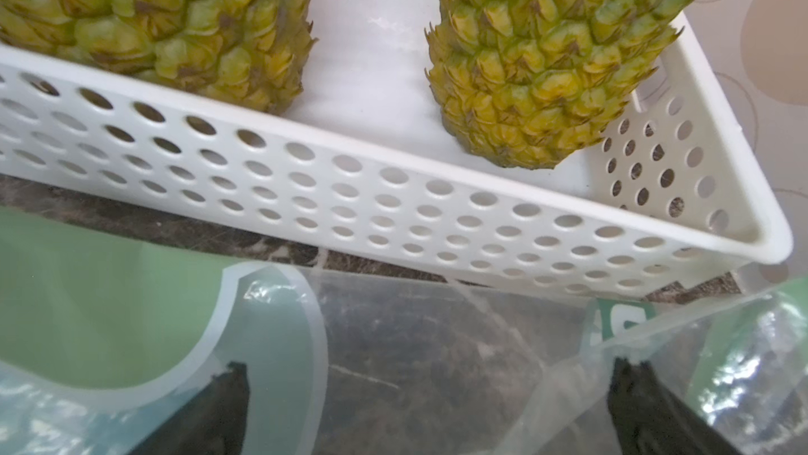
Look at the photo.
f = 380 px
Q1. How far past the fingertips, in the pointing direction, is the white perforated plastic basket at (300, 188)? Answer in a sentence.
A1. To be level with the white perforated plastic basket at (300, 188), the gripper must still advance 5.2 centimetres.

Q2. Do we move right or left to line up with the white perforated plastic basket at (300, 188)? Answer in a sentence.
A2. With respect to the fingers, the white perforated plastic basket at (300, 188) is located on the left.

